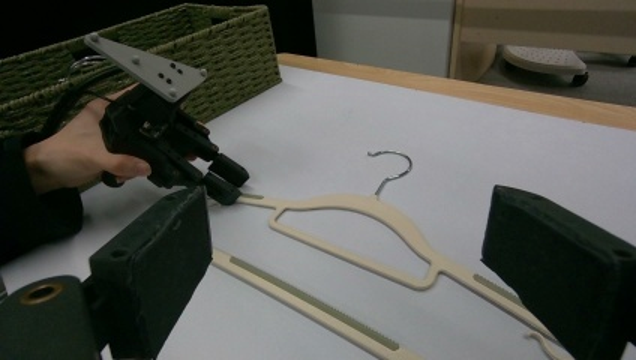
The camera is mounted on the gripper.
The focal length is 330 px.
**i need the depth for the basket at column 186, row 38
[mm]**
425 mm

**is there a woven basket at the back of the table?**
Yes, there is.

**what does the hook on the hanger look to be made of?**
It looks like shiny metal.

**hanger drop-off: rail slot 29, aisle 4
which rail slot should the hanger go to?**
It should go to rail slot 29.

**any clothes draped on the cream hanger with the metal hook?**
No, it's bare.

